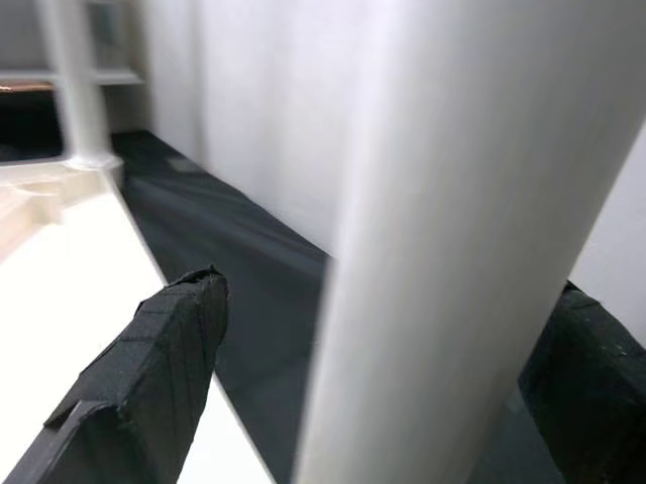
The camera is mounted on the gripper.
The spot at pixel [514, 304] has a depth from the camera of 6.8 cm.
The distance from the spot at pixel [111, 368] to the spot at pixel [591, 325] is 8.1 cm.
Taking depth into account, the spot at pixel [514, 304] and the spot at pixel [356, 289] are 2.6 cm apart.
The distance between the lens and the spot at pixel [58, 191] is 46.4 cm.
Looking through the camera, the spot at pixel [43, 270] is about 35.3 cm away.
